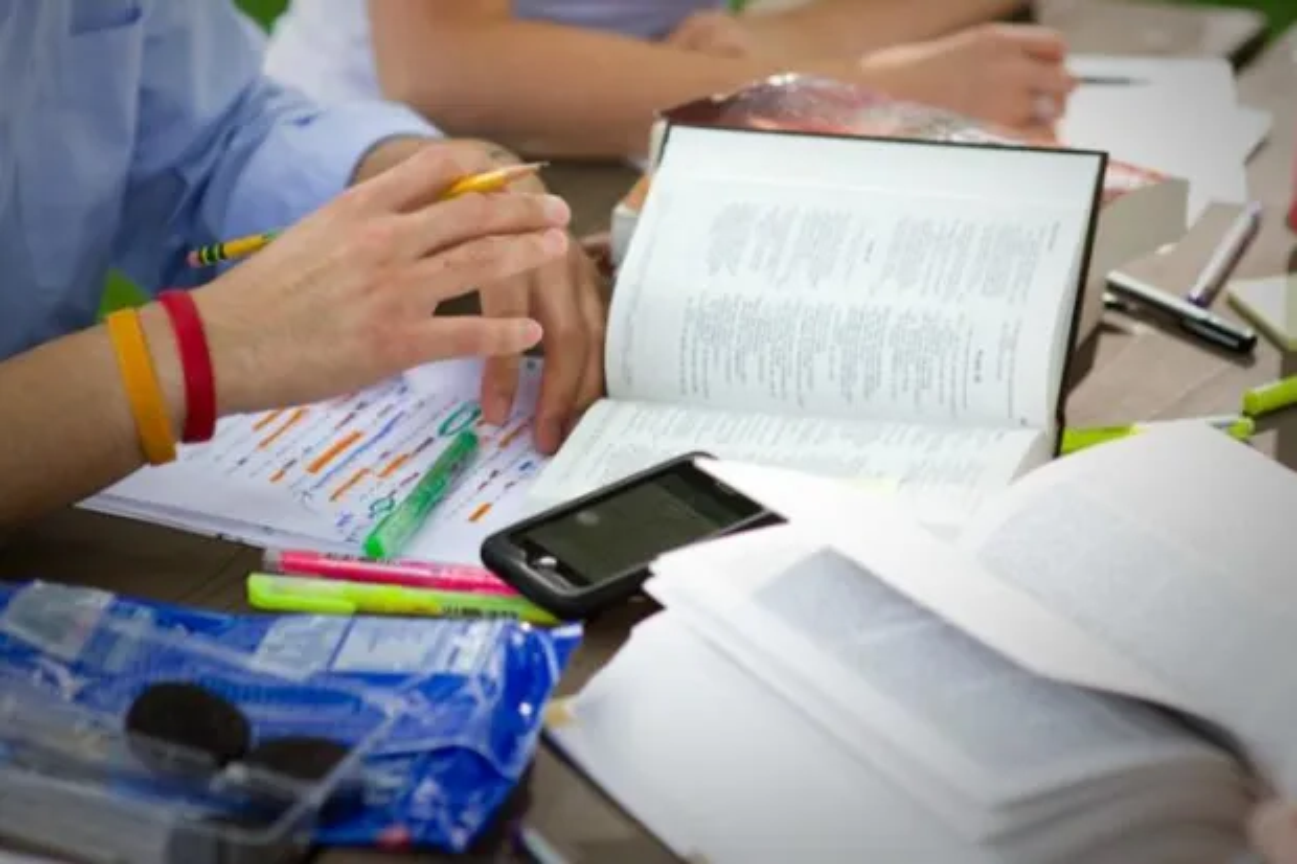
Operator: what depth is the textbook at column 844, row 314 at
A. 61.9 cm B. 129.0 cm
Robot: B
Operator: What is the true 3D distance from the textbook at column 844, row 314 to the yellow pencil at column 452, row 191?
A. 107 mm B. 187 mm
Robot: B
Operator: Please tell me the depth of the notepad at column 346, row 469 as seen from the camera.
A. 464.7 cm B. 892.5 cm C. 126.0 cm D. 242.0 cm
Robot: C
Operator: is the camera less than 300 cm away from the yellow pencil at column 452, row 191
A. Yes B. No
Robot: A
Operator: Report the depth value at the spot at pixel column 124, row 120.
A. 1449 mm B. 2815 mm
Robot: A
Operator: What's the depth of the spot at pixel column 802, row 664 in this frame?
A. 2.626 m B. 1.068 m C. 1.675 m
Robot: B
